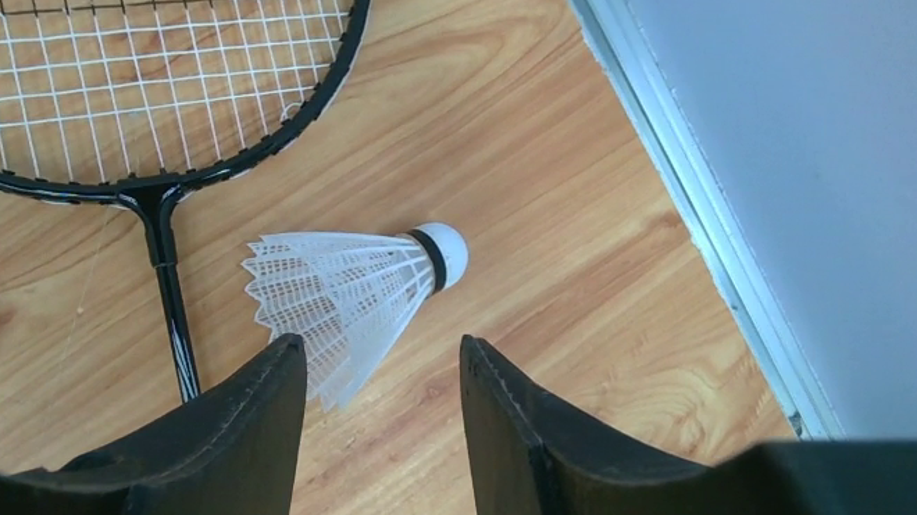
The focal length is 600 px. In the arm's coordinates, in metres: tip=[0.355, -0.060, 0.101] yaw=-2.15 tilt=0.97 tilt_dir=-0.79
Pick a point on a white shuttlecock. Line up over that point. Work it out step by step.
White shuttlecock: at (342, 286)
Spot straight below the gripper: (319, 338)
Offset right in the picture ≈ 0.008 m
Offset up in the picture ≈ 0.019 m
Picture right, in the arm's axes = (cos(yaw), sin(yaw)) = (cos(-2.15), sin(-2.15)) = (-0.547, -0.837)
Picture up, in the arm's axes = (-sin(yaw), cos(yaw)) = (0.837, -0.547)
Move = offset right * picture right + offset up * picture up = 0.008 * (-0.547, -0.837) + 0.019 * (0.837, -0.547) = (0.012, -0.017) m
Target = tip + move = (0.355, -0.060) + (0.012, -0.017) = (0.367, -0.077) m
Distance to move = sqrt(0.012^2 + (-0.017)^2) = 0.021 m
Lined up to begin with (within 0.02 m)? 0.021 >= 0.02, so no
